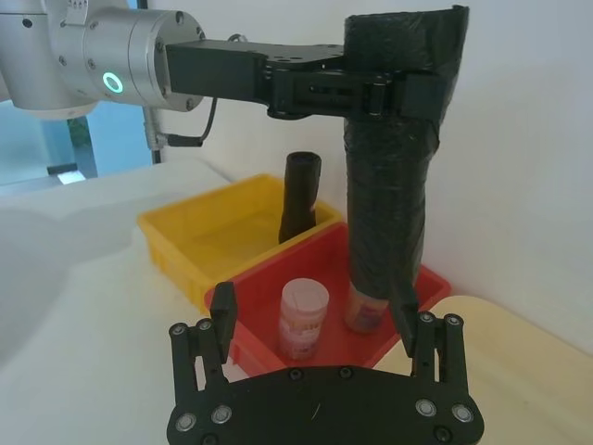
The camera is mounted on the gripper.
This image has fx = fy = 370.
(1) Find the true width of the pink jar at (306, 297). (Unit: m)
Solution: 0.04
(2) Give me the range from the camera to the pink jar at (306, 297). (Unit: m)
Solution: 0.37
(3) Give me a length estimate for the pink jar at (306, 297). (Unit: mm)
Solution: 89
